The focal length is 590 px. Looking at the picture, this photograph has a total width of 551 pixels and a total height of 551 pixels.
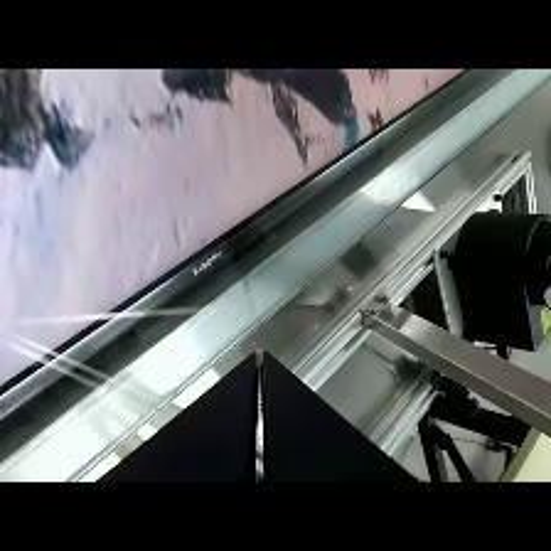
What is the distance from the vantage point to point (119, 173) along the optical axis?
0.354m

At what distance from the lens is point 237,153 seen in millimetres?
422

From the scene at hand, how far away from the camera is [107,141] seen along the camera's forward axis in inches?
13.55

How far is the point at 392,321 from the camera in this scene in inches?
19.19

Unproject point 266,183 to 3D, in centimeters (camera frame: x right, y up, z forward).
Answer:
(0.8, 7.7, 44.9)

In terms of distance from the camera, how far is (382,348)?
559 millimetres

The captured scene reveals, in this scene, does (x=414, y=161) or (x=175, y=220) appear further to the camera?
(x=414, y=161)

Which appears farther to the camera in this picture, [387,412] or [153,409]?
[387,412]

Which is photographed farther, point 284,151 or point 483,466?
point 483,466

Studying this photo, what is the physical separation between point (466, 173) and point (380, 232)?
0.174 metres

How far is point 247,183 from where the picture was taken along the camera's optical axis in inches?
17.08

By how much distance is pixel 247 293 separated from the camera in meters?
0.433

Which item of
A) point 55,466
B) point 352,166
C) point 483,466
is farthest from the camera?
point 483,466

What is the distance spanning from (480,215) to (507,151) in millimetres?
150

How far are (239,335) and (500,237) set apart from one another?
0.300 meters

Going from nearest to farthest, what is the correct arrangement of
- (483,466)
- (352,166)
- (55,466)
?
(55,466) → (352,166) → (483,466)

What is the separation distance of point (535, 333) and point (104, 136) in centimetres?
46.0

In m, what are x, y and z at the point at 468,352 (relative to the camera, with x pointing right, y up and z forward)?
(0.154, -0.050, 0.429)

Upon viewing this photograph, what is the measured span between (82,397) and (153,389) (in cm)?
4.9

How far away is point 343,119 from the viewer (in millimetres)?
501

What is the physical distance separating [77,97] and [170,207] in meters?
0.092

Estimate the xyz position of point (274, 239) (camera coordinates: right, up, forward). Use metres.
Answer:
(0.013, 0.035, 0.456)

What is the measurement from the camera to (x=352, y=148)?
516 millimetres
